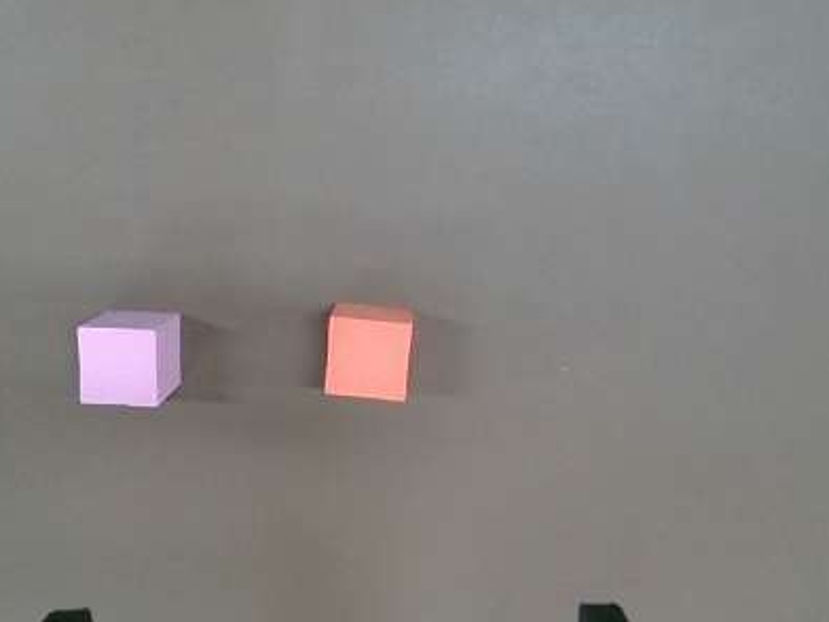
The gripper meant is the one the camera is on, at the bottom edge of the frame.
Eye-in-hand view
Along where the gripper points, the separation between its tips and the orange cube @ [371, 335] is 17 inches.
